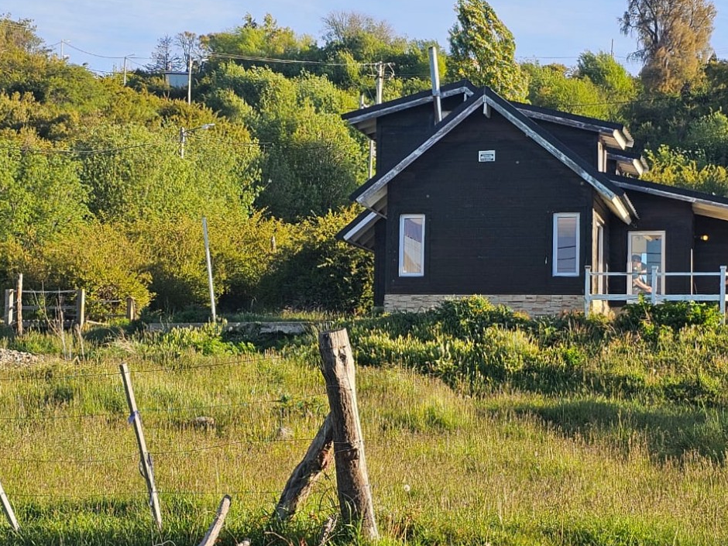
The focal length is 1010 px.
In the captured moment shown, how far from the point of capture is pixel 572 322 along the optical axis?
22597mm

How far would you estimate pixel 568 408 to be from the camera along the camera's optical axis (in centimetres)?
1606

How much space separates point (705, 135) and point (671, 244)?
37.7 m

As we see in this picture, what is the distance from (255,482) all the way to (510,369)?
973 centimetres

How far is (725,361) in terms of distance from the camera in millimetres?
18892

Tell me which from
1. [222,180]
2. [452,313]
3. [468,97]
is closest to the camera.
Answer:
[452,313]

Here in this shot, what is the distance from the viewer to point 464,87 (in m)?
30.3

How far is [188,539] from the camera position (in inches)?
338

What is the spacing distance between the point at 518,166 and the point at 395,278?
4.32 m

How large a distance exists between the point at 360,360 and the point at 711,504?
11091 mm

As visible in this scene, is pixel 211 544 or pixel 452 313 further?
pixel 452 313

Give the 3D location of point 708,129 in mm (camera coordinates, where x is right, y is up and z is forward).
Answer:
(21345, 8879, 62637)

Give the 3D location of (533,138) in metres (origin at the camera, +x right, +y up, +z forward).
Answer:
(4.21, 3.35, 25.15)

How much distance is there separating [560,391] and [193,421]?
23.1 feet

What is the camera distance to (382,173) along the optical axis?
26312 millimetres

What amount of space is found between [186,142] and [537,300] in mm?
38187

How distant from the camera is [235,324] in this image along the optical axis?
86.0ft

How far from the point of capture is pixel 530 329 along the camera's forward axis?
2208 centimetres

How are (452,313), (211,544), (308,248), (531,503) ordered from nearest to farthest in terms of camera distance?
(211,544) < (531,503) < (452,313) < (308,248)

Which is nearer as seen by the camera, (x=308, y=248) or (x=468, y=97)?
(x=468, y=97)

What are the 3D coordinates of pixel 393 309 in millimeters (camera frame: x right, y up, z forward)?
(770, -965, 26671)

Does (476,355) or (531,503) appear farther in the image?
(476,355)

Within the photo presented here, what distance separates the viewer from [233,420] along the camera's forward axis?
14.4 metres
